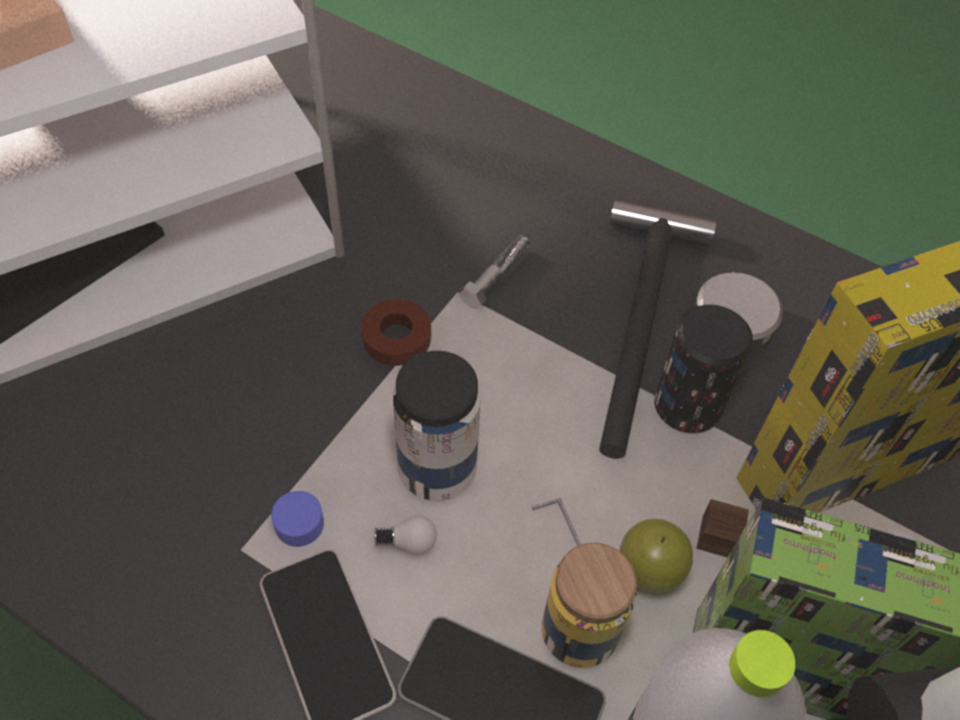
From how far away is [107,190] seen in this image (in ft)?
2.95

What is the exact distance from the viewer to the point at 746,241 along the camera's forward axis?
3.576 ft

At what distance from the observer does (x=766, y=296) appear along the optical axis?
100.3 centimetres

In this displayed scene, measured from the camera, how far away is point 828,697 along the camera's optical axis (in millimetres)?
764

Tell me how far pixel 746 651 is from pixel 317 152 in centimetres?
61.5

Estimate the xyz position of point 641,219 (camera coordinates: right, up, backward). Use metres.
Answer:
(0.173, 0.151, -1.074)

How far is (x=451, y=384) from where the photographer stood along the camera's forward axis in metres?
0.80

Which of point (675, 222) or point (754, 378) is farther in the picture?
point (675, 222)

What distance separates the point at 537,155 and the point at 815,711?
65.9cm

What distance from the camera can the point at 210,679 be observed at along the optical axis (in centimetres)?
80.5

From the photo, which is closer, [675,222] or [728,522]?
[728,522]

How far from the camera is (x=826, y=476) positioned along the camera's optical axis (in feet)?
2.71

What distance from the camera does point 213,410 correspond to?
0.95 m

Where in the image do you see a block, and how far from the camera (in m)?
[721, 527], 0.858 m

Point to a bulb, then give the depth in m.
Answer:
[409,535], 0.849 m

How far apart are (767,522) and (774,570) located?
3.4cm

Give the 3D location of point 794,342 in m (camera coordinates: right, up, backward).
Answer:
(0.319, 0.018, -1.015)

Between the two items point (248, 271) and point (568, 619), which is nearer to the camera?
point (568, 619)
